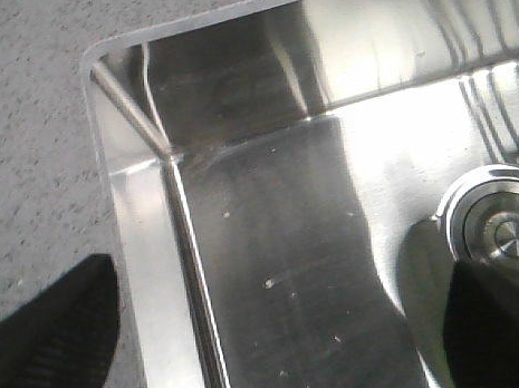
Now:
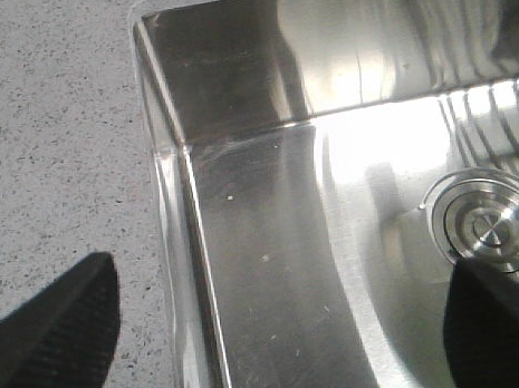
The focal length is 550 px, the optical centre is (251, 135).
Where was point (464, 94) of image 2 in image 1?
[489, 73]
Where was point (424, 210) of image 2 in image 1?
[442, 218]
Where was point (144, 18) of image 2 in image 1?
[102, 57]
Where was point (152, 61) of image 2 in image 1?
[120, 95]
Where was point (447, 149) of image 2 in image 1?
[468, 143]
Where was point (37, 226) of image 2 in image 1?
out of view
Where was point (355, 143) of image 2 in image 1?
[363, 141]
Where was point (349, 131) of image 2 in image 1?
[357, 126]
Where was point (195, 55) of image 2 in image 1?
[172, 81]
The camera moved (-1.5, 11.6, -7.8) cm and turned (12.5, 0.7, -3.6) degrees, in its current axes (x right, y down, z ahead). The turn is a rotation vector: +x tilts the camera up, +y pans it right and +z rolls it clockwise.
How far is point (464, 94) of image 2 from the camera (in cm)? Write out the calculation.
Match in image 1: (489, 73)
Lens distortion: small
Without the rotation = (489, 73) rotated by (-12.5, -0.7, 3.6) degrees = (481, 208)
Parallax in y = 208 − 94 = 114 px
Pixels from centre = 208 − 135 = 73 px
Depth = (focal length × move down − pixels from centre × move ahead) ÷ parallax = (550 × 11.6 − 73 × (-7.8)) ÷ 114 = (6380 − (-569.4)) ÷ 114 = 6949.4 ÷ 114 = 61.0 cm
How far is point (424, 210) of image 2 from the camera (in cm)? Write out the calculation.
Match in image 1: (442, 218)
Lens distortion: small
Without the rotation = (442, 218) rotated by (-12.5, -0.7, 3.6) degrees = (436, 359)
Parallax in y = 359 − 210 = 149 px
Pixels from centre = 359 − 135 = 224 px
Depth = (focal length × move down − pixels from centre × move ahead) ÷ parallax = (550 × 11.6 − 224 × (-7.8)) ÷ 149 = (6380 − (-1747.2)) ÷ 149 = 8127.2 ÷ 149 = 54.5 cm
